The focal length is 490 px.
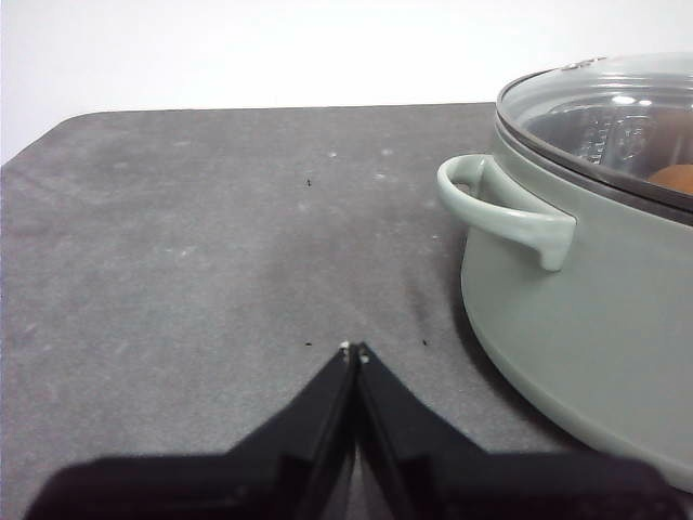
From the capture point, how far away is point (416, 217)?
46.2cm

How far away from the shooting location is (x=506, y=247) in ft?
0.777

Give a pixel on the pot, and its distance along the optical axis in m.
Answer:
(585, 294), 0.202 m

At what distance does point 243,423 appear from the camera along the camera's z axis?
0.879 feet

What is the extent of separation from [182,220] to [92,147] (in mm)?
262

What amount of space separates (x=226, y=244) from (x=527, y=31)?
57.3 centimetres

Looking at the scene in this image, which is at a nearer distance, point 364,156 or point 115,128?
point 364,156

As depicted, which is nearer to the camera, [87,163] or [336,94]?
[87,163]

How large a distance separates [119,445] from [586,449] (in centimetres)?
23.7

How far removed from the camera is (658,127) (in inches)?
12.94

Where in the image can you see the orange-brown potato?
(674, 179)

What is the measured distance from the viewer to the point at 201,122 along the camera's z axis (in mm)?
701

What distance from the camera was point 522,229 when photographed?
0.646ft

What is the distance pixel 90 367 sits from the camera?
30.3 cm

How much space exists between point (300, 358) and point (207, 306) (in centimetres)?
8.8

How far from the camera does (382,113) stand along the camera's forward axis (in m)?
0.727

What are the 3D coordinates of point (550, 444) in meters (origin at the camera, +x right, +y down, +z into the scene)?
(0.100, 0.094, 0.253)

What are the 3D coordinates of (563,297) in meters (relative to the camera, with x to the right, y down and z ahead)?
(0.089, 0.016, 0.211)

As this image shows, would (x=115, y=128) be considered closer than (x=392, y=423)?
No
